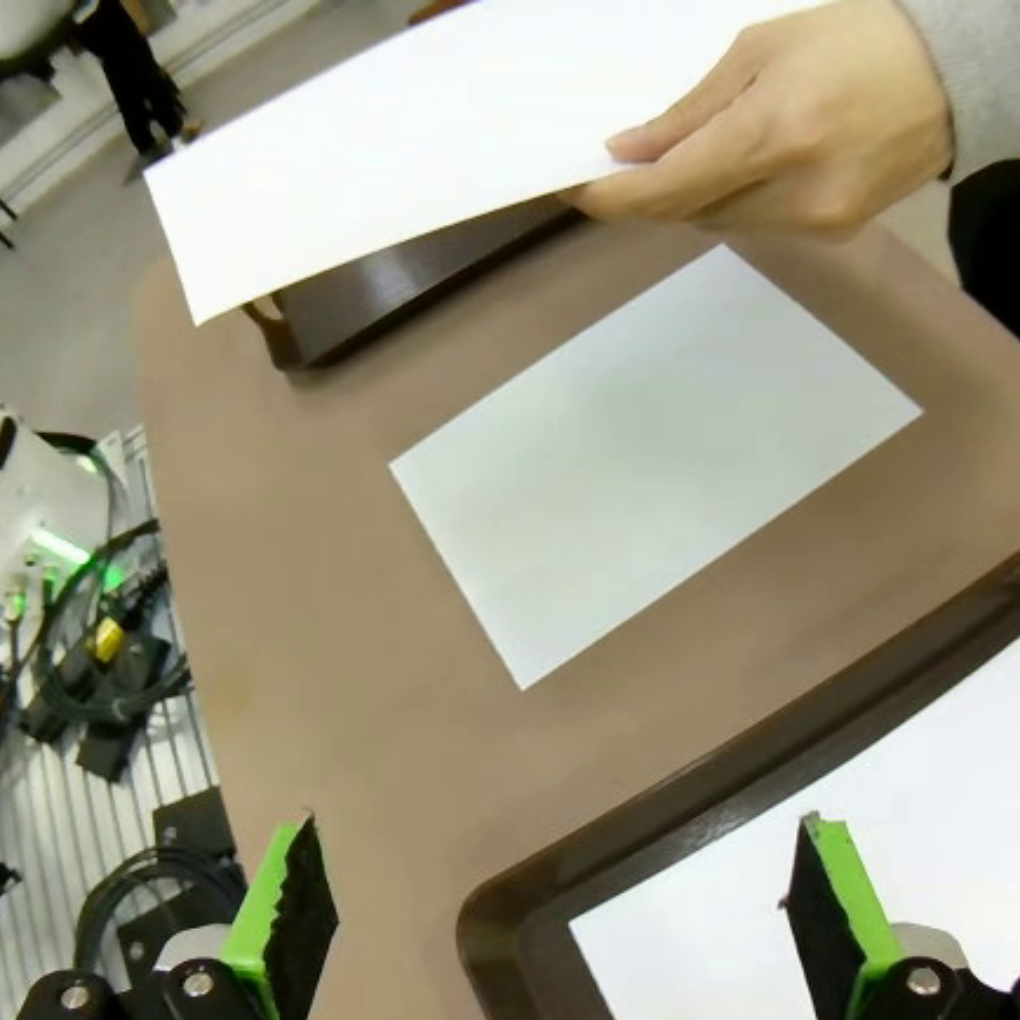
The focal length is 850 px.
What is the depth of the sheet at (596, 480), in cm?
56.0
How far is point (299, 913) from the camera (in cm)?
11.9
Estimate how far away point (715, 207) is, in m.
0.294
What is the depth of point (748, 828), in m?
0.405
